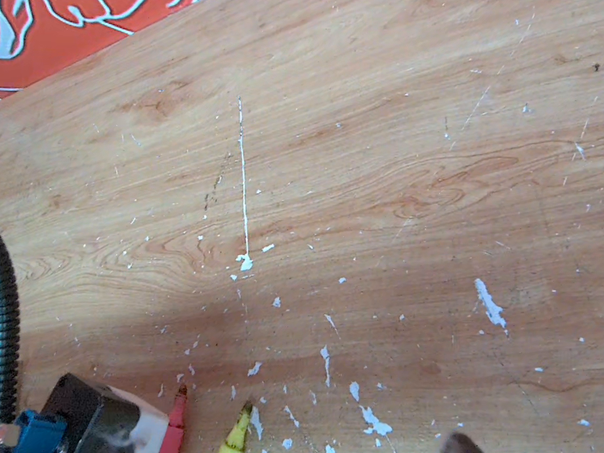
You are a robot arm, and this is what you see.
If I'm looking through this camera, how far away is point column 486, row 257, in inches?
10
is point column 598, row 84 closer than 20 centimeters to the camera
no
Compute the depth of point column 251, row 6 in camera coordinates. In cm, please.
49
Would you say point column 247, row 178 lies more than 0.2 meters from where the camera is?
yes
